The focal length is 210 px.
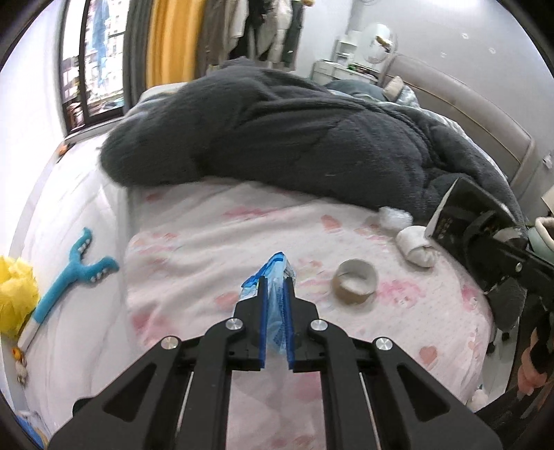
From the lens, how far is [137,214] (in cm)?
24.4

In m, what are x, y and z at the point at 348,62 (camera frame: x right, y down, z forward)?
(0.805, -1.861, 1.724)

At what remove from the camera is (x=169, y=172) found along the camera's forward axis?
24.8 centimetres

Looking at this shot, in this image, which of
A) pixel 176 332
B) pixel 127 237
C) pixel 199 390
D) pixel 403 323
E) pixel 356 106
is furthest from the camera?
pixel 356 106

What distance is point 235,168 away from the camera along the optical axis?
0.297 m

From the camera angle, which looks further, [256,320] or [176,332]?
[176,332]

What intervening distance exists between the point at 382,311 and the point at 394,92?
5.359 ft

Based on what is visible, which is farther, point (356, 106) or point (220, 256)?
point (356, 106)

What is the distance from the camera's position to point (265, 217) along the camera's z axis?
0.828ft

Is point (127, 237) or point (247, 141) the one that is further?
point (247, 141)

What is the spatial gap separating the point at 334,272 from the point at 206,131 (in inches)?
8.89

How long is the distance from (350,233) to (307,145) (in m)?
0.134

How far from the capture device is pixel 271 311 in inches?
4.03

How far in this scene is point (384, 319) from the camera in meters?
0.185

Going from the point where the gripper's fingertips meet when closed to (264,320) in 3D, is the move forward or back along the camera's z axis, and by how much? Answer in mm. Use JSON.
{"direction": "back", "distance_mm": 46}

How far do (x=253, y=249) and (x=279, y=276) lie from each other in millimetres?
104

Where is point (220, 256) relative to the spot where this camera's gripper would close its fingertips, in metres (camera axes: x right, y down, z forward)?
(-0.054, -0.009, 0.072)

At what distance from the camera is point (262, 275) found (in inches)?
4.82

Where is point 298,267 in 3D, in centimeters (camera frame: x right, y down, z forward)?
(2.3, 3.9, 21.5)

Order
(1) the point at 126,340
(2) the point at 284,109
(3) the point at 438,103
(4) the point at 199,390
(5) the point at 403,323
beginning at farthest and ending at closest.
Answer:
(3) the point at 438,103 > (1) the point at 126,340 > (2) the point at 284,109 > (5) the point at 403,323 > (4) the point at 199,390

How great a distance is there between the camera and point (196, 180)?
0.288 m

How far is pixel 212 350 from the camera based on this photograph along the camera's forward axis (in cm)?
6.3

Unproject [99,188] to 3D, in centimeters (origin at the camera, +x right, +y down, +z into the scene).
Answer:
(-95.0, -22.4, 84.1)

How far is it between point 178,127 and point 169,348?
231 millimetres

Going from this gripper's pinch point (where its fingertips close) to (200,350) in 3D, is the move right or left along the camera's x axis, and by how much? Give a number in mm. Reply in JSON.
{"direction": "left", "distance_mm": 26}

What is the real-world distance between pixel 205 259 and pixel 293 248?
0.095 meters

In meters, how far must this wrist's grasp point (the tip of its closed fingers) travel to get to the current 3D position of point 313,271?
0.094
